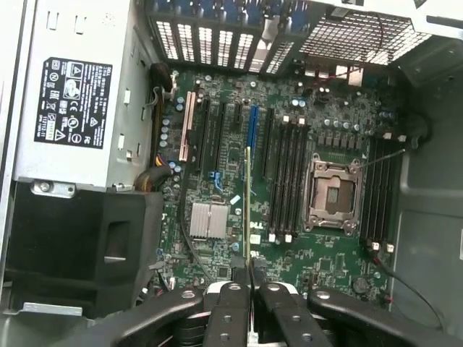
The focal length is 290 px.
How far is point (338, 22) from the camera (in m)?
0.269
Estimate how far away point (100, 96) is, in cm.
21.4
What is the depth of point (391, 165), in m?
0.380
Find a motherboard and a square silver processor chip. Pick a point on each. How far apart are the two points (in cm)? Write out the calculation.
Motherboard: at (309, 130), depth: about 36.5 cm
Square silver processor chip: at (333, 184), depth: about 37.2 cm
Offset across the image: about 7.8 cm
Depth offset = 37.2 - 36.5 = 0.7 cm
Straight-line distance = sqrt(offset across the image^2 + depth offset^2) = sqrt(7.8^2 + 0.7^2) = 7.8 cm
